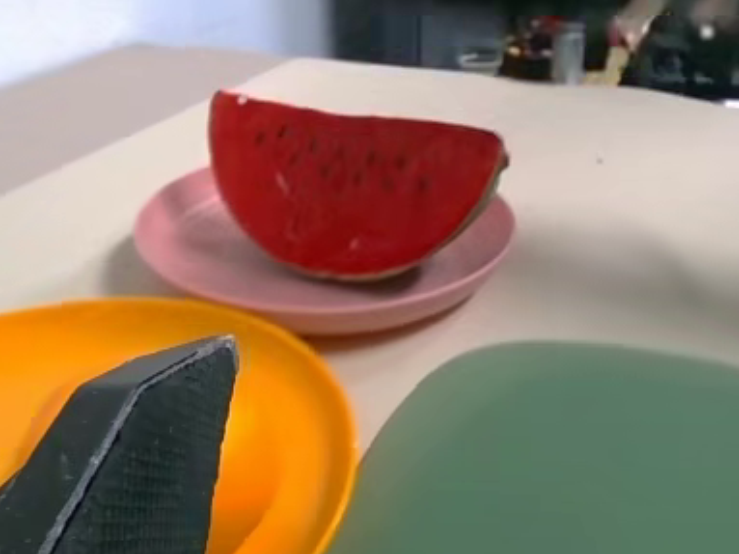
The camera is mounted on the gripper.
> How long is the fruit in actual size in cm?
13.6
> the fruit how wide
I need it in cm.
7.7
> Please give distance of the fruit @ (348, 197) from the pink plate @ (190, 240). I need it in cm.
9.4
> At what distance from the camera does the fruit appear in cm?
36.2
